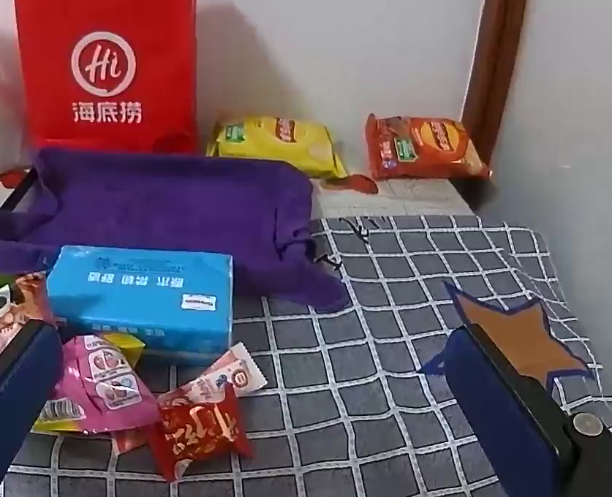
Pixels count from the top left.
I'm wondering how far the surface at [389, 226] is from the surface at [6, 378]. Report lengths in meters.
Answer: 0.486 meters.
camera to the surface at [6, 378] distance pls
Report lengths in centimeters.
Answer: 7.6 centimeters.
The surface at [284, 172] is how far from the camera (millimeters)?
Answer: 554 millimeters.
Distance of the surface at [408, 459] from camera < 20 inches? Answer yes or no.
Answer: Yes.
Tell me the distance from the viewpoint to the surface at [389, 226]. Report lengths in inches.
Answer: 20.9 inches.
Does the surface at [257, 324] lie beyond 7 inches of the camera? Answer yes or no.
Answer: Yes.
